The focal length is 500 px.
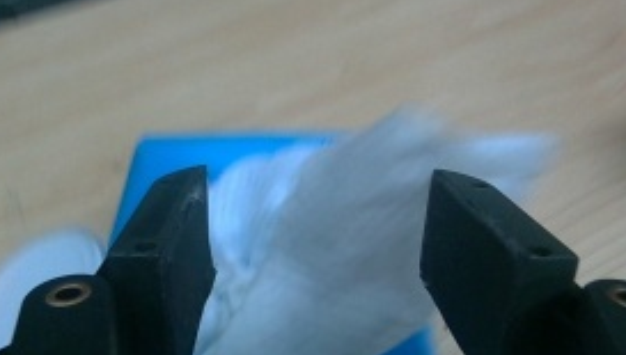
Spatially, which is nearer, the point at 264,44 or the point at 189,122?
the point at 189,122

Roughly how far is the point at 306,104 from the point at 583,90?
6.84 inches

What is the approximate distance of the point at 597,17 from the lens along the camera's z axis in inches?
14.86

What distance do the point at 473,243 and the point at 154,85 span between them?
30.0cm

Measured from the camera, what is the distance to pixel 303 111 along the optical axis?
0.32 meters

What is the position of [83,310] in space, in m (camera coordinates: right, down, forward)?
(-0.030, 0.017, 0.062)

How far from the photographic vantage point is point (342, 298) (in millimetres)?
147

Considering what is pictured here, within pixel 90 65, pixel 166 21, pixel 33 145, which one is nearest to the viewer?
pixel 33 145

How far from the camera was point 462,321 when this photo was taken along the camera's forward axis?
0.287 feet

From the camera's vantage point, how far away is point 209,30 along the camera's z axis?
1.256 feet

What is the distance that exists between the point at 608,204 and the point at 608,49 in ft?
0.46

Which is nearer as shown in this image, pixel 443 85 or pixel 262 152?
pixel 262 152

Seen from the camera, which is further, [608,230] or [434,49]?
[434,49]

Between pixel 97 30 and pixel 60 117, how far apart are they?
102 millimetres

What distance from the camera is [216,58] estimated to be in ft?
1.18

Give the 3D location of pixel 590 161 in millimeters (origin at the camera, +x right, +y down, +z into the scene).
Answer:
(153, -9, 287)

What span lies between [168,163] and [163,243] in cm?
13.5

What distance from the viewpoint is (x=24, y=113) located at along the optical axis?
1.065ft

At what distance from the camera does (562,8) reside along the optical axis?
0.39 m

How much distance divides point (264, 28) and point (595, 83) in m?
0.23

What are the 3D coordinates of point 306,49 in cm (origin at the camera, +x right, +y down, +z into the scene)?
(-0.6, -9.2, 36.3)

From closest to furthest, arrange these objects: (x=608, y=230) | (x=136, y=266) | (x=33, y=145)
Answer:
(x=136, y=266)
(x=608, y=230)
(x=33, y=145)

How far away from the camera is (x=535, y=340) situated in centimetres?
7.5
